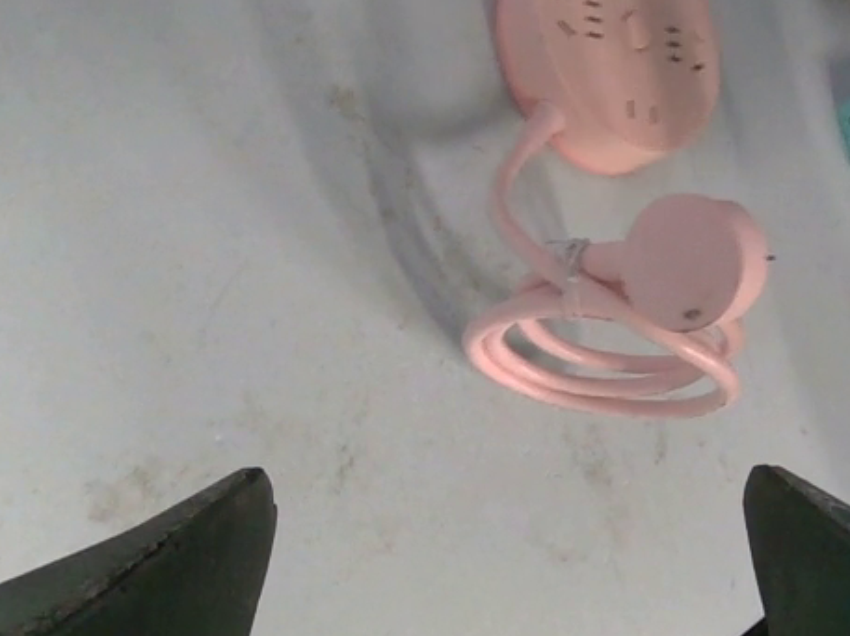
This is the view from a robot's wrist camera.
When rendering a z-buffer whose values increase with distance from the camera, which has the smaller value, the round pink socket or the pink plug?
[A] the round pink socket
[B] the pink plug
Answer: B
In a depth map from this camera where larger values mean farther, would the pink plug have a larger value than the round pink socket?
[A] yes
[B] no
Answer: B
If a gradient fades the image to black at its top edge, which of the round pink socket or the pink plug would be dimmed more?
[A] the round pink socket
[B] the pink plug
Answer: A
